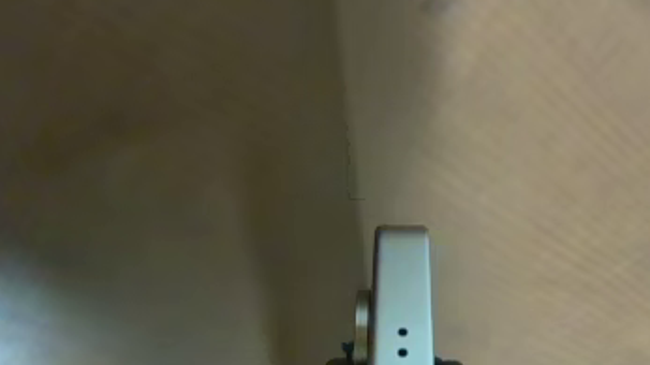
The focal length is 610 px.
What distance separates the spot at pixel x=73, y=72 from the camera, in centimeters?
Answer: 12.9 centimeters.
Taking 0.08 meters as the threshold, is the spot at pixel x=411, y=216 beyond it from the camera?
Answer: Yes.
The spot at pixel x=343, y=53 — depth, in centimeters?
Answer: 15.3 centimeters.
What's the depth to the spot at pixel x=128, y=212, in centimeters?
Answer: 14.0 centimeters.
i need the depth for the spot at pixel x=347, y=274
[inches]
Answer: 6.6 inches.
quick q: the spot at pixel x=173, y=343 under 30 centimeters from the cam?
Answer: Yes.
